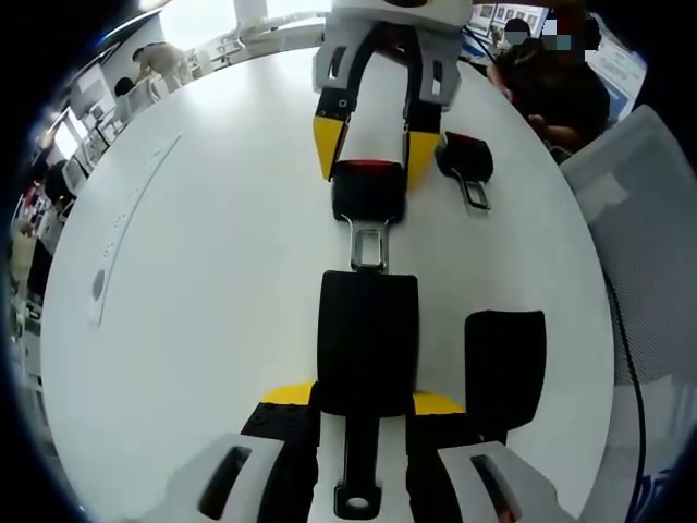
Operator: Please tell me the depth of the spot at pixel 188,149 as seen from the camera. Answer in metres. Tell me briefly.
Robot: The spot at pixel 188,149 sits 0.196 metres from the camera.
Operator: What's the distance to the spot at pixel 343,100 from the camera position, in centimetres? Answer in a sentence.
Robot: The camera is separated from the spot at pixel 343,100 by 12.1 centimetres.
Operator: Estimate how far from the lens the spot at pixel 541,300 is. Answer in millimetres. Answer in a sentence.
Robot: The camera sees the spot at pixel 541,300 at a depth of 146 millimetres.
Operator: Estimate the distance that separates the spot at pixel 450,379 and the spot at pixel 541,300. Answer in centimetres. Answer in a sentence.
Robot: The straight-line distance between the spot at pixel 450,379 and the spot at pixel 541,300 is 10.6 centimetres.
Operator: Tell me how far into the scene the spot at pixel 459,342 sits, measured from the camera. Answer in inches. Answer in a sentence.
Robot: From the viewpoint of this photo, the spot at pixel 459,342 is 5.3 inches away.
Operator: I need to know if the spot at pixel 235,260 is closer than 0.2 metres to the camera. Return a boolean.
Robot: true
